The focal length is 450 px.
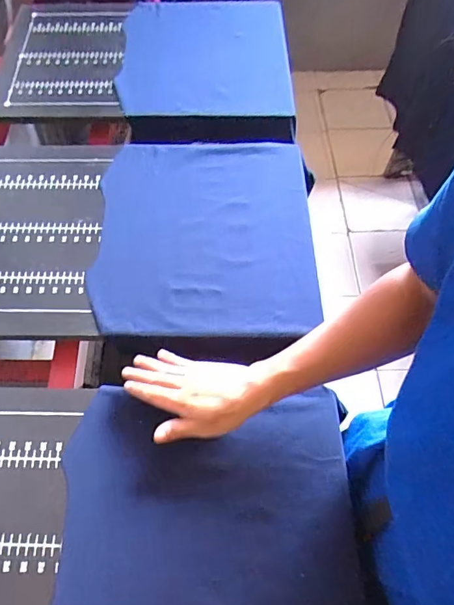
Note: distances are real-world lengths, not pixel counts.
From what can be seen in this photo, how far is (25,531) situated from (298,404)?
0.374 meters

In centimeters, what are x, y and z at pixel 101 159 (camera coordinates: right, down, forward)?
(-23.3, -26.1, 84.9)

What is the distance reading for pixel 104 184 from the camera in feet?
2.720

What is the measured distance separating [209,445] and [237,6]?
3.630ft

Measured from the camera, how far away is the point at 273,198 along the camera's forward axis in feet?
2.647

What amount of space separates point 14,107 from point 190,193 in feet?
1.404

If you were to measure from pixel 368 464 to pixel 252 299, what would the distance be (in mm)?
278

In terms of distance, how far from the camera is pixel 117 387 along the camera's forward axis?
0.601 m

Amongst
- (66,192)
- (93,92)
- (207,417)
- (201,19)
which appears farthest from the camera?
(201,19)

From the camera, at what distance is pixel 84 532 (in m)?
0.490

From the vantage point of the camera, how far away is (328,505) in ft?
1.732

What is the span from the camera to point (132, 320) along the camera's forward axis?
2.125 ft

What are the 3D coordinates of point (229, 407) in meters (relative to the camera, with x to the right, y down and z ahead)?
(0.002, 0.122, 0.519)

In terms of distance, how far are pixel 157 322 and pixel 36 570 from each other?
0.348 metres

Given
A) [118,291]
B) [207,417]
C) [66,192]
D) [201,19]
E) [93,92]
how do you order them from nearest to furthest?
[207,417], [118,291], [66,192], [93,92], [201,19]

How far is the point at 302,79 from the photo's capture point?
8.050 feet

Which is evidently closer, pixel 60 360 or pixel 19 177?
pixel 60 360

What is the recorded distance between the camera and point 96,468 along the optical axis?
534mm

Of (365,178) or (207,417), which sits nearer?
(207,417)

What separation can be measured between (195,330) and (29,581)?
14.67 inches

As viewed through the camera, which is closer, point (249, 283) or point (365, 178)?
point (249, 283)

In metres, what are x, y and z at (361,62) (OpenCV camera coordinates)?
(0.687, -1.238, 2.595)

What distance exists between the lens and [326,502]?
52.8 cm
